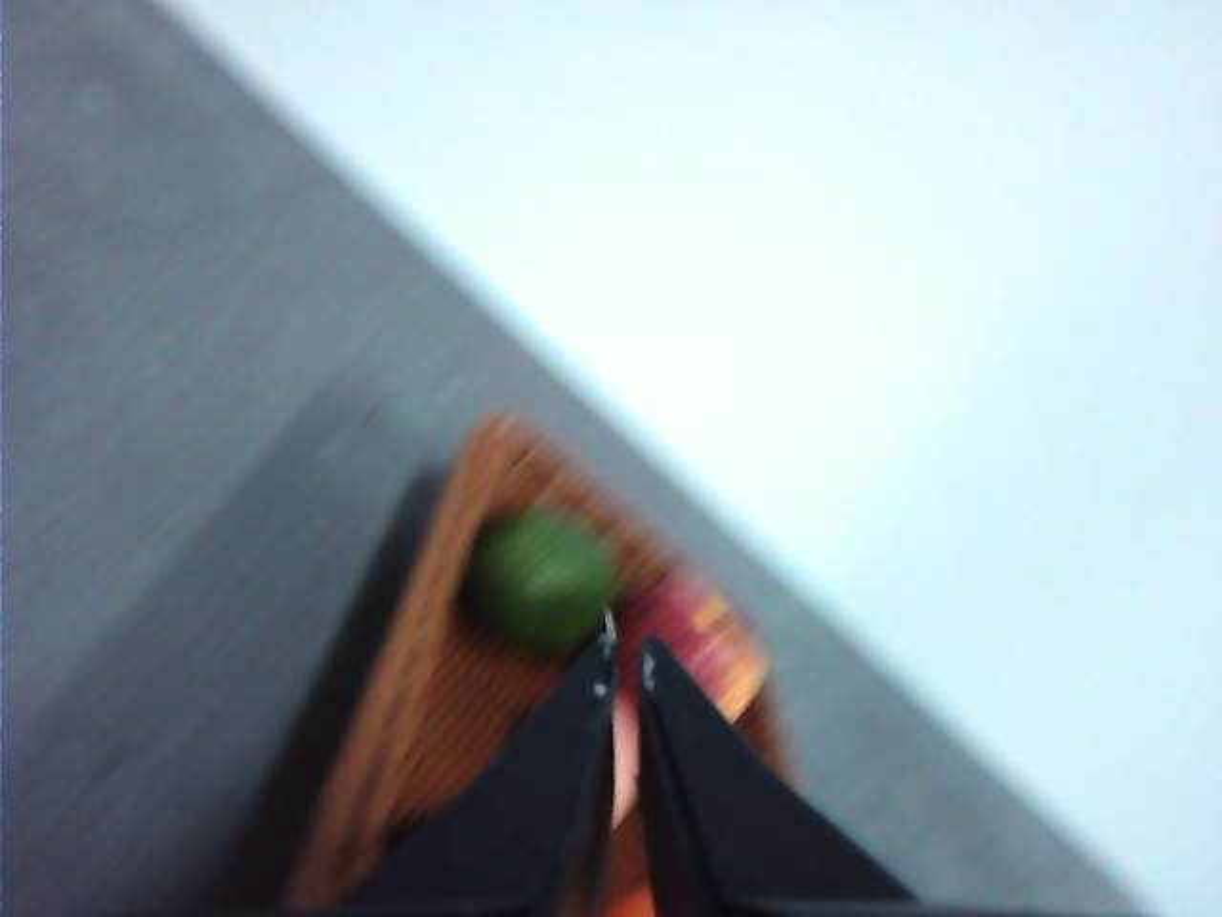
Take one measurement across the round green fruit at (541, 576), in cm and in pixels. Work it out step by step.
Real span ≈ 5.7 cm
Opposite edges: (510, 640), (571, 517)
Span in the image = √((571 − 510)² + (640 − 517)²) = 137 px
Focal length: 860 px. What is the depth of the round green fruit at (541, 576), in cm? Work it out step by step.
Depth = focal length × real span ÷ span in the image = 860 × 5.7 ÷ 137 = 35.8 cm
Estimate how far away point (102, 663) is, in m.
0.234
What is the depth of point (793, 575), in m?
0.781
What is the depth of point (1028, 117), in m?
0.665
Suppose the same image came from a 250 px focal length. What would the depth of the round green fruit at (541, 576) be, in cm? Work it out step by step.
Depth = focal length × real span ÷ span in the image = 250 × 5.7 ÷ 137 = 10.4 cm
